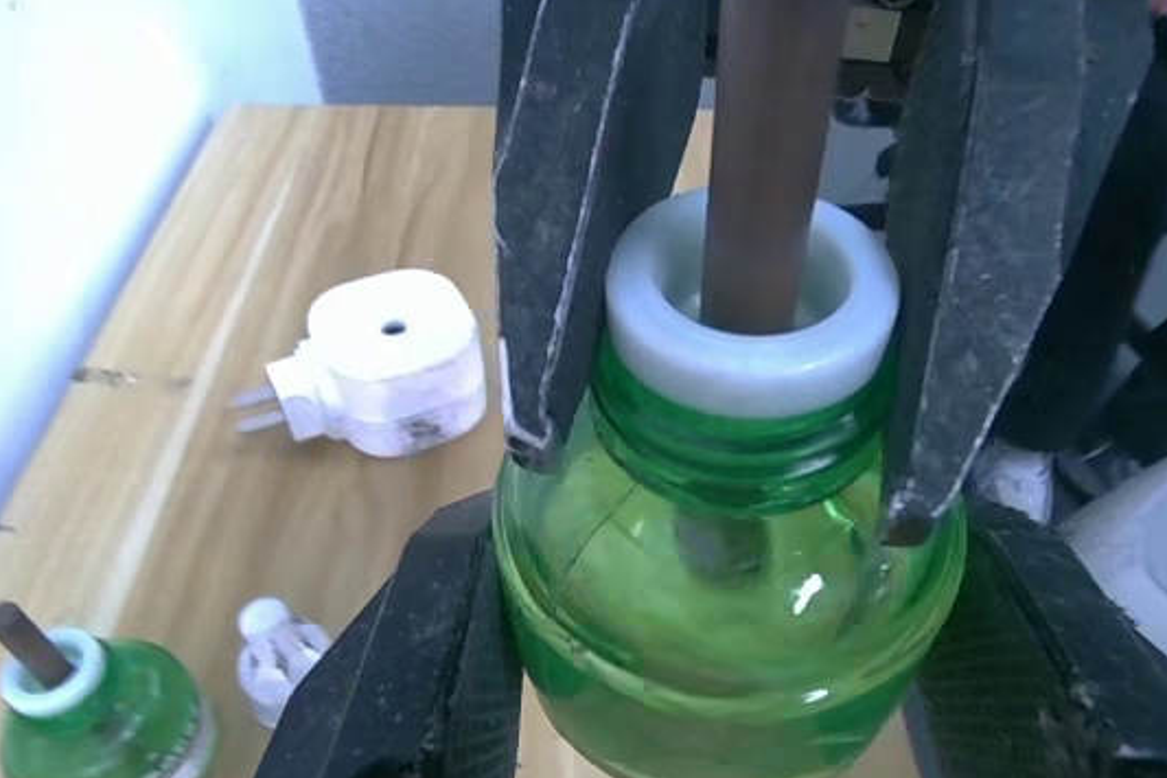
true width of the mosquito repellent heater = 72 millimeters
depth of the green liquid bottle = 66 millimeters
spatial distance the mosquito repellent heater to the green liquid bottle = 239 millimeters
